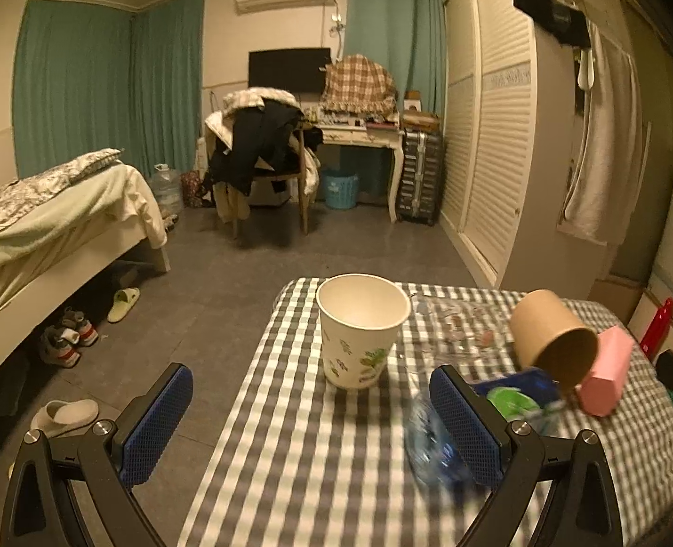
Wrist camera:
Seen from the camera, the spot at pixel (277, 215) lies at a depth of 84.0 in.
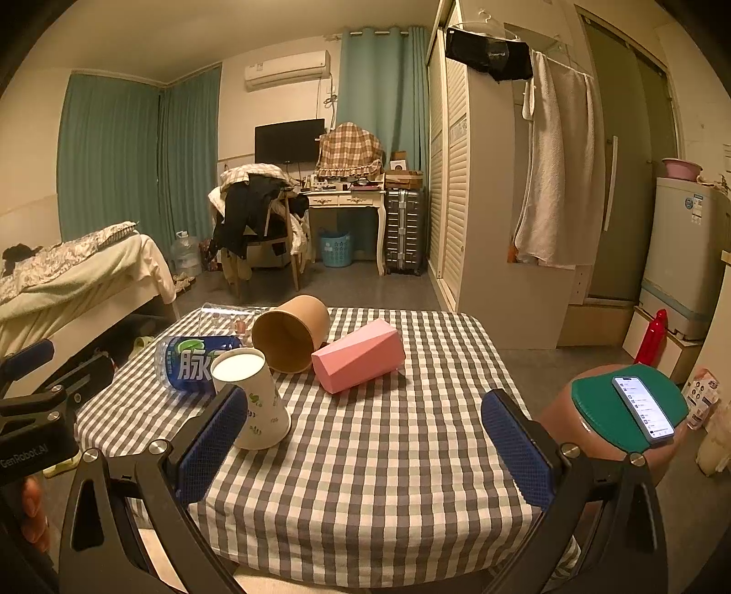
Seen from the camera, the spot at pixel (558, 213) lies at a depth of 35.9 in.
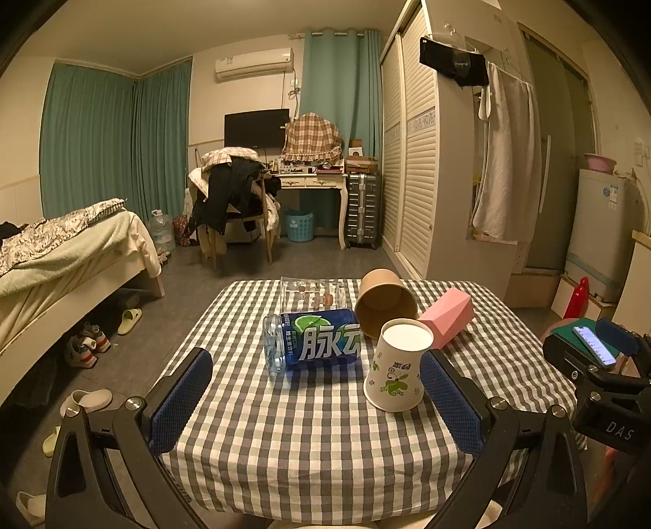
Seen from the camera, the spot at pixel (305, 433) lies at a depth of 7.7 in.
